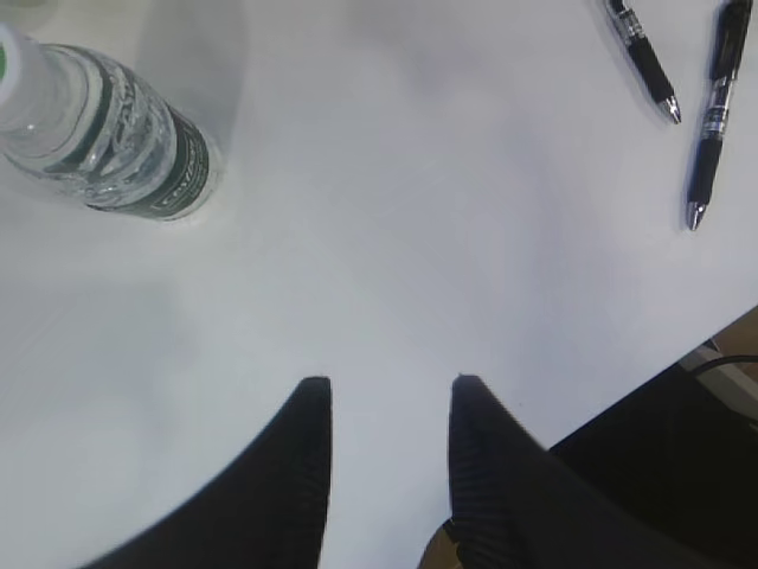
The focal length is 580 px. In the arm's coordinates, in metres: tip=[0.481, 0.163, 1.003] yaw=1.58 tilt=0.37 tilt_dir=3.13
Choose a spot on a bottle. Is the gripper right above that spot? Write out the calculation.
Bottle: at (107, 147)
Spot straight below the gripper: (381, 317)
Offset right in the picture ≈ -0.107 m
Offset up in the picture ≈ 0.076 m
Picture right, in the arm's axes = (cos(yaw), sin(yaw)) = (cos(1.58), sin(1.58)) = (-0.009, 1.000)
Picture up, in the arm's axes = (-sin(yaw), cos(yaw)) = (-1.000, -0.009)
Move = offset right × picture right + offset up × picture up = -0.107 × (-0.009, 1.000) + 0.076 × (-1.000, -0.009) = (-0.075, -0.108) m
New position = tip + move = (0.481, 0.163) + (-0.075, -0.108) = (0.406, 0.055) m
Length of the move = √((-0.075)² + (-0.108)²) = 0.131 m
Lined up (within 0.02 m)? 0.131 ≥ 0.02, so no
